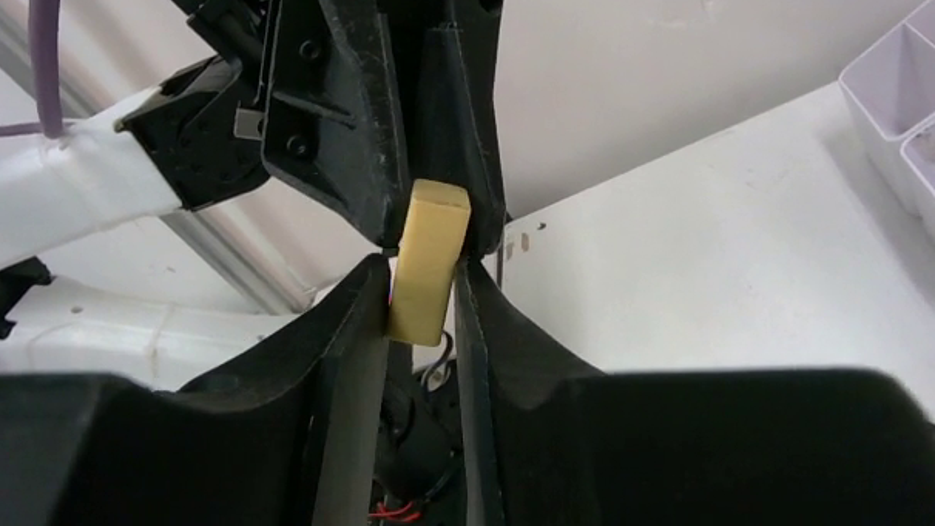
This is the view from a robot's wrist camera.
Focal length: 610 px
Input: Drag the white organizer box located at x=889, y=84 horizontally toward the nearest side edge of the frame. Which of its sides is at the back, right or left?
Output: left
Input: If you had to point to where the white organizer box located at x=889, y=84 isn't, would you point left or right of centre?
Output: left
